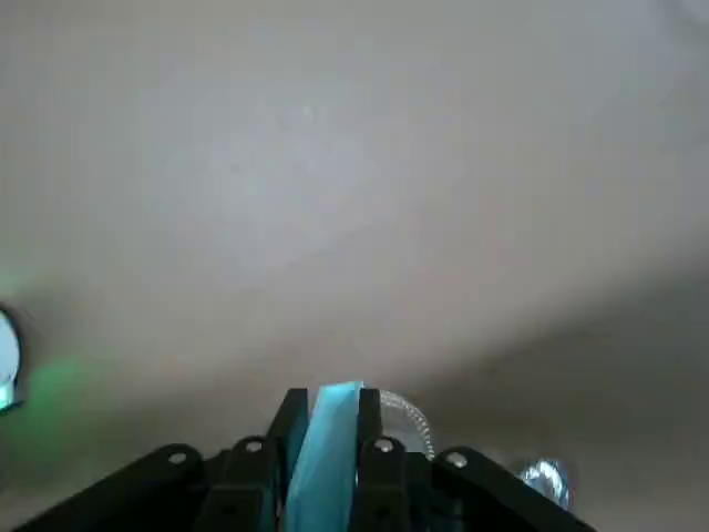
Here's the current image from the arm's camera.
please estimate depth for the surface at (33, 372)
Report lengths in centimeters.
61.4
If I'm looking through this camera, how far away is the surface at (358, 408) in centimeters?
14.6
What's the depth to the surface at (574, 508) in centimeters?
49.0
